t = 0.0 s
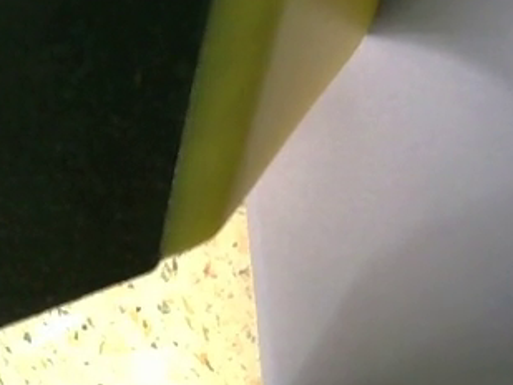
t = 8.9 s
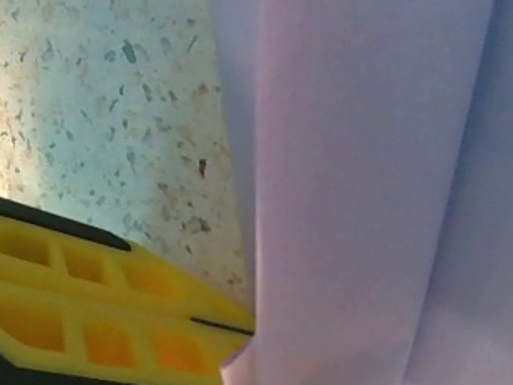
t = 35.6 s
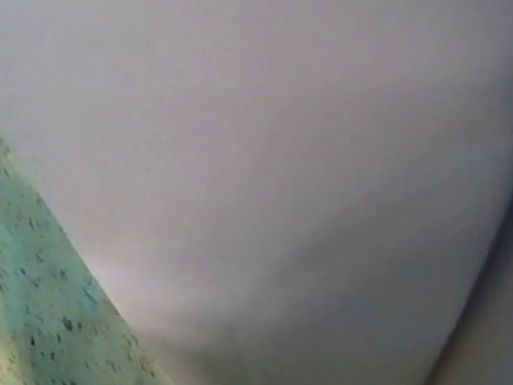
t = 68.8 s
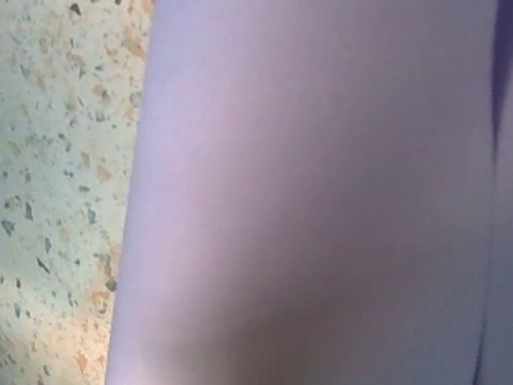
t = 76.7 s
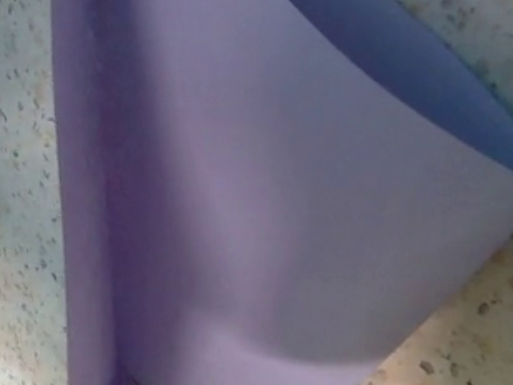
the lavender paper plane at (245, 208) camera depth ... 5 inches
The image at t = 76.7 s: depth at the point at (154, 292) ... 6 inches
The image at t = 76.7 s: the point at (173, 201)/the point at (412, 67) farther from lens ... The point at (173, 201)
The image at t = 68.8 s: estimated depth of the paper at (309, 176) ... 3 inches
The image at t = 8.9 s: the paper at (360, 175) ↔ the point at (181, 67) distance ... 2 inches
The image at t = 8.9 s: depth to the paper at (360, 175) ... 4 inches
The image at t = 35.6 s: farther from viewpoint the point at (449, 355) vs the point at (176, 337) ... The point at (176, 337)
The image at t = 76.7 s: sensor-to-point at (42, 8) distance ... 6 inches
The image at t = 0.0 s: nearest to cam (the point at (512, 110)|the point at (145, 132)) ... The point at (145, 132)
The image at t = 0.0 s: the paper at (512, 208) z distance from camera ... 3 inches
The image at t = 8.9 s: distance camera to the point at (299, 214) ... 4 inches
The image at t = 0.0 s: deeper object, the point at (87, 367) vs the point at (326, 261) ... The point at (87, 367)
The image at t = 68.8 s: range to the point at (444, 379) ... 3 inches
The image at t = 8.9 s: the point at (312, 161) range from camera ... 4 inches
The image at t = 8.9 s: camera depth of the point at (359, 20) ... 4 inches
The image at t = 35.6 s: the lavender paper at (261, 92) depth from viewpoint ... 3 inches
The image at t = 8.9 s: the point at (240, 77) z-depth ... 5 inches
